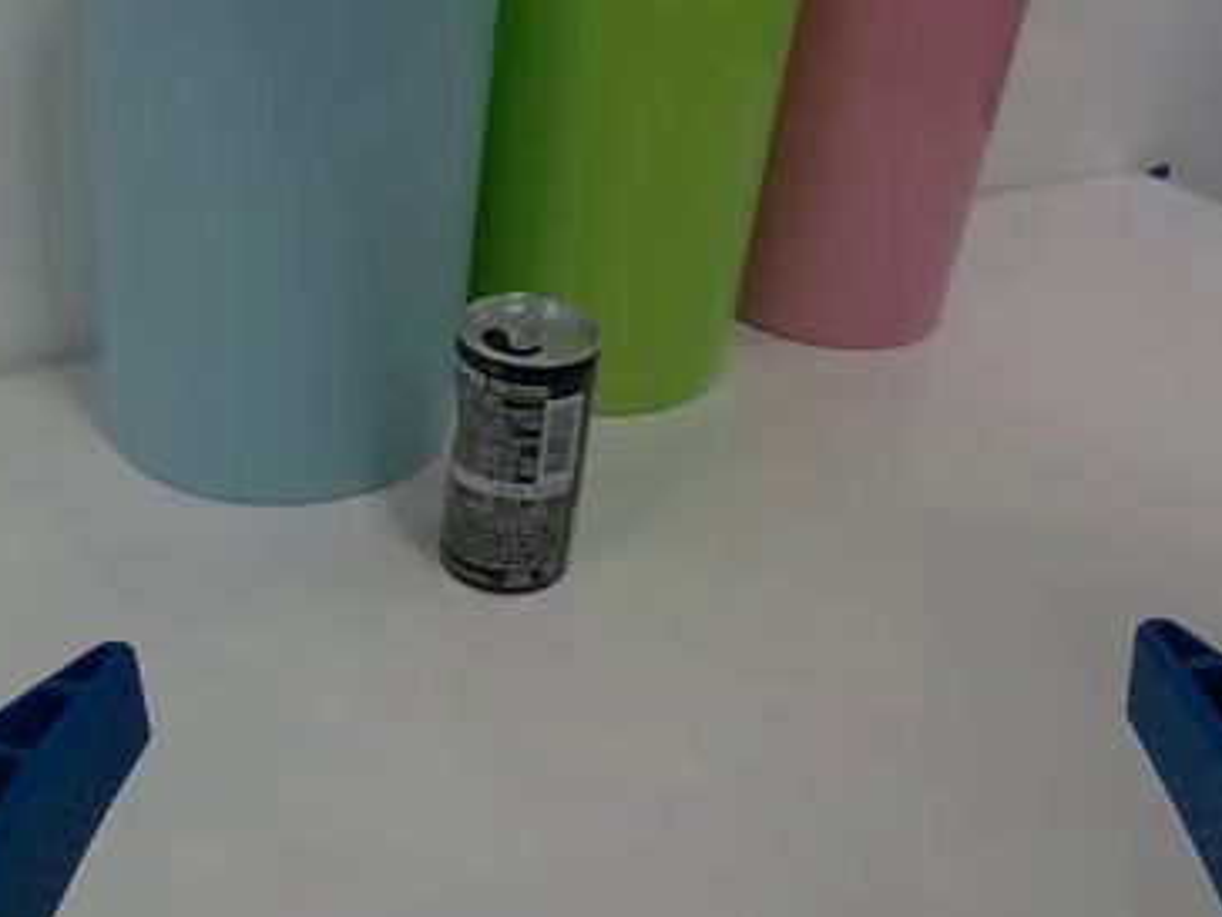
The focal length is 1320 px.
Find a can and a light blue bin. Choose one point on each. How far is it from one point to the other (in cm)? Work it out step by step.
Can: at (522, 377), depth ~ 45.9 cm
Light blue bin: at (283, 139), depth ~ 46.1 cm
Gap in the image plane ~ 11.8 cm
Depth gap = 46.1 - 45.9 = 0.2 cm
Straight-line distance = sqrt(gap in the image plane**2 + depth gap**2) = sqrt(11.8**2 + 0.2**2) = 11.8 cm
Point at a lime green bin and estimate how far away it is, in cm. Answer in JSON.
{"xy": [636, 78], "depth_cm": 55.5}
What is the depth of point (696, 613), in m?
0.502
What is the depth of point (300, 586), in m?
0.490
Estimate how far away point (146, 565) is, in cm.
48.8
